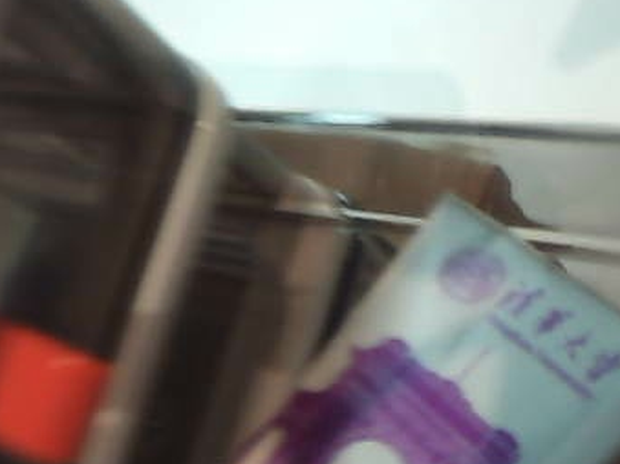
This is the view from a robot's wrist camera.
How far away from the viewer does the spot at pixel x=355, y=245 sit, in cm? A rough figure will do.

approx. 19 cm

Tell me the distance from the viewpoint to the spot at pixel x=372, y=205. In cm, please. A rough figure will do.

approx. 25 cm

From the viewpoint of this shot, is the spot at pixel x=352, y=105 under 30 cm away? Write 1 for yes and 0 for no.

0

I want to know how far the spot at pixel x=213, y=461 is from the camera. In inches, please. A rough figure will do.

approx. 7 in

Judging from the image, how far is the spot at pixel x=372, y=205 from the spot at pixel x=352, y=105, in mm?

approx. 145 mm

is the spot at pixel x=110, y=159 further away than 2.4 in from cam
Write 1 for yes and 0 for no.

1

